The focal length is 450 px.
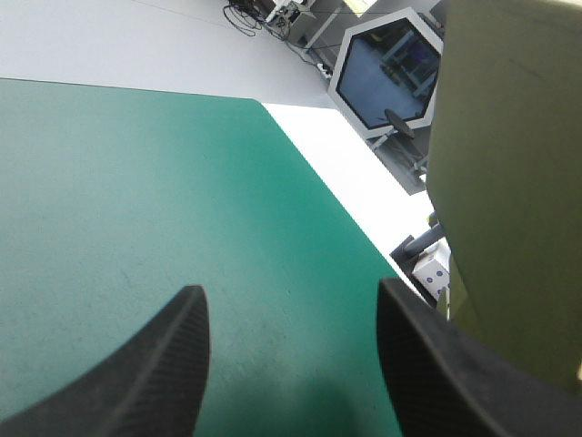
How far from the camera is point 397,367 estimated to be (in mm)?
102

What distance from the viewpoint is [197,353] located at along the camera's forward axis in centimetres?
10.6

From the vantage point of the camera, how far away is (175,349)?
0.295 feet

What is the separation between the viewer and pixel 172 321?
9.5cm

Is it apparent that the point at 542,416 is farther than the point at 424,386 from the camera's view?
No

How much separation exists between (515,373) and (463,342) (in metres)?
0.012

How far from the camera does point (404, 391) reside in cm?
9.8

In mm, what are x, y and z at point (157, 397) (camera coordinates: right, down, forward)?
(-23, 35, 79)

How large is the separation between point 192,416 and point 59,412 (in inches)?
1.64

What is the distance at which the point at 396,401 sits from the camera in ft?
0.345

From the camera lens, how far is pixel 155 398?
0.078m

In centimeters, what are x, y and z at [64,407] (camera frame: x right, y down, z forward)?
(-3.3, 3.1, 6.8)

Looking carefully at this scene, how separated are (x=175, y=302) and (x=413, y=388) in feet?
0.180

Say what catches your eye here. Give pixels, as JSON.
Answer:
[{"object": "box", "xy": [518, 182]}]

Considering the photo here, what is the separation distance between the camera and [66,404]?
0.225 feet
